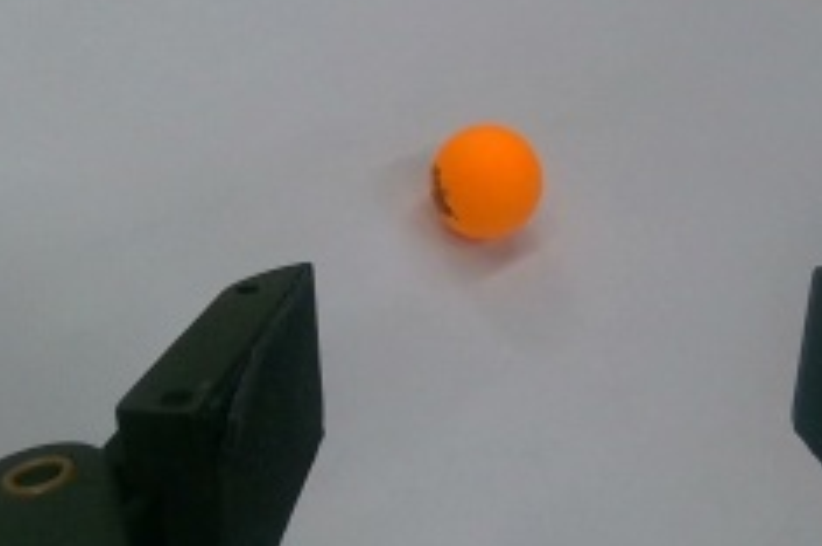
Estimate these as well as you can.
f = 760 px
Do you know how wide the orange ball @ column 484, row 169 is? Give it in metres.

0.036m

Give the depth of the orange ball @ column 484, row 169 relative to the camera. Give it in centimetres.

25.9cm

